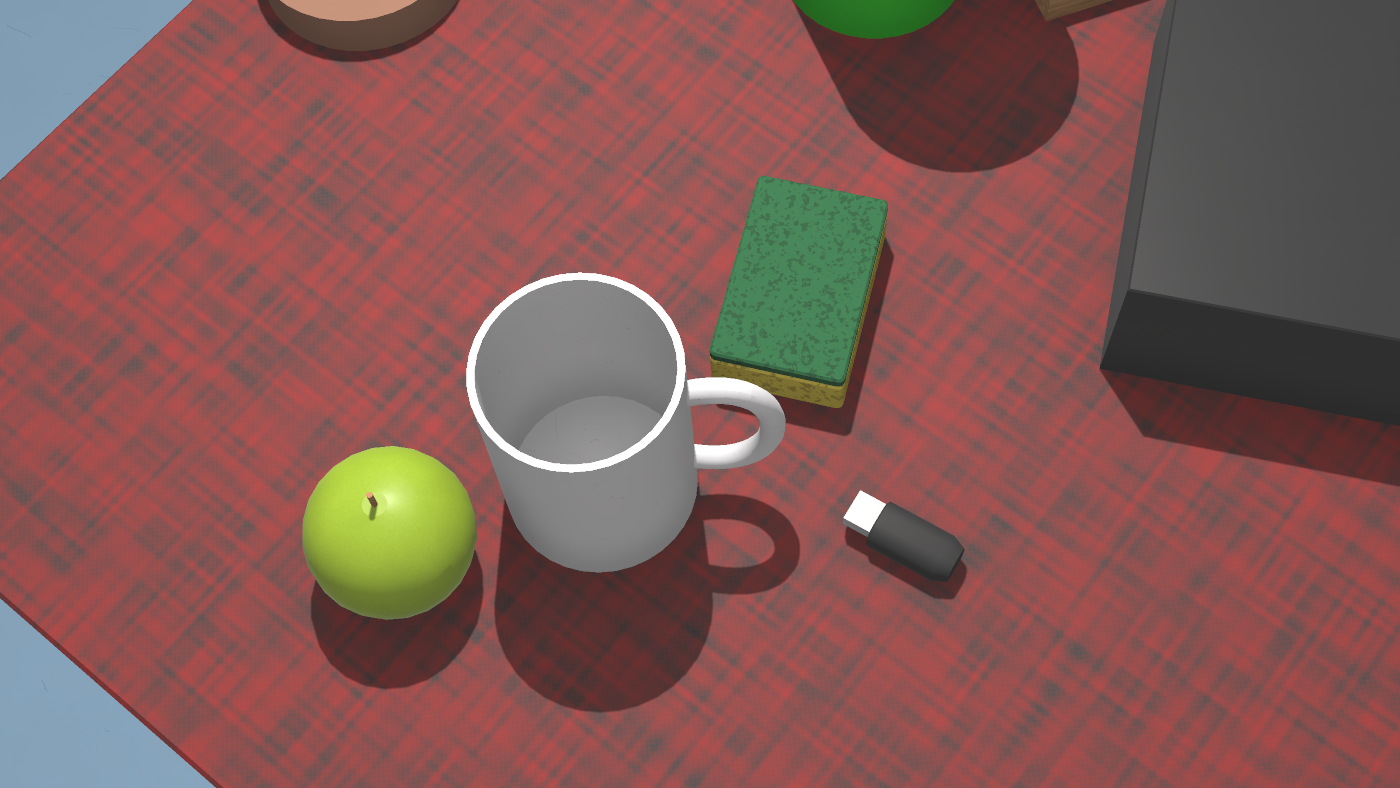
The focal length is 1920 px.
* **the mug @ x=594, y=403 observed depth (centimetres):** 82
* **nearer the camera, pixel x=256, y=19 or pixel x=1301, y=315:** pixel x=1301, y=315
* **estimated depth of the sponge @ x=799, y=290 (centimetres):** 81
